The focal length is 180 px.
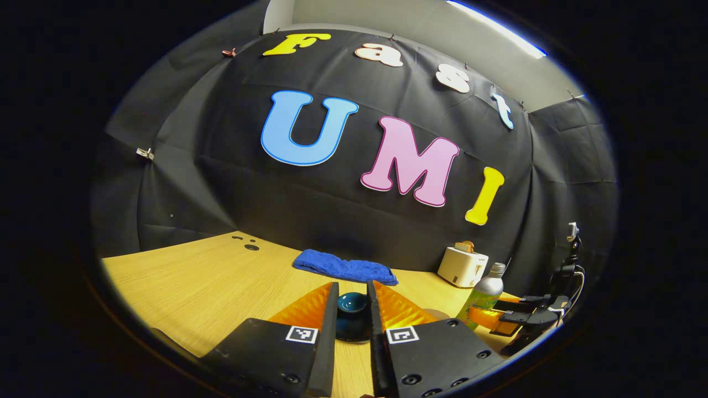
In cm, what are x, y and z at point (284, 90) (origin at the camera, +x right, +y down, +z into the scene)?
(-31.4, -54.6, 56.5)

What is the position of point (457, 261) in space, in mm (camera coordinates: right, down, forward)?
(438, 292, 664)

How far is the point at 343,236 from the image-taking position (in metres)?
0.686

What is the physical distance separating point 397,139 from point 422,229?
43.7 centimetres

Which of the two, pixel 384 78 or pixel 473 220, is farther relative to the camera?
pixel 473 220

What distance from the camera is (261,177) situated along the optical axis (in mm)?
611

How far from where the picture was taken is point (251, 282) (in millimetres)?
318

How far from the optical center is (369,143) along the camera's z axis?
647mm

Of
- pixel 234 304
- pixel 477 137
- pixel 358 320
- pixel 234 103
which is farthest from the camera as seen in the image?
pixel 477 137

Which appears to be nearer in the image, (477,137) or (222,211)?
(222,211)

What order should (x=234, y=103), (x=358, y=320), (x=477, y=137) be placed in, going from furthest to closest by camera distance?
(x=477, y=137) → (x=234, y=103) → (x=358, y=320)

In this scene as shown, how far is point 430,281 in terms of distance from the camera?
641 mm

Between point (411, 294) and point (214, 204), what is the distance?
85.7 cm

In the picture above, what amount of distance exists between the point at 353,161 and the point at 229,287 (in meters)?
0.592

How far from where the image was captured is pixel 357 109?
2.039 ft

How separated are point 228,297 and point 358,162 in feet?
2.027

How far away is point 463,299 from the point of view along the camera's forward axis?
453 millimetres

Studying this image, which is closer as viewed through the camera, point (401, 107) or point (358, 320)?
point (358, 320)

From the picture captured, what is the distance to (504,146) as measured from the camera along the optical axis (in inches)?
28.40

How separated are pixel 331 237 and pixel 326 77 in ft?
2.586

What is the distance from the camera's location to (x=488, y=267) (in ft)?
2.639

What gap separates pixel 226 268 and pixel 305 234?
0.368m

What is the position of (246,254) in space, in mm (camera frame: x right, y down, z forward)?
(-361, 188, 477)
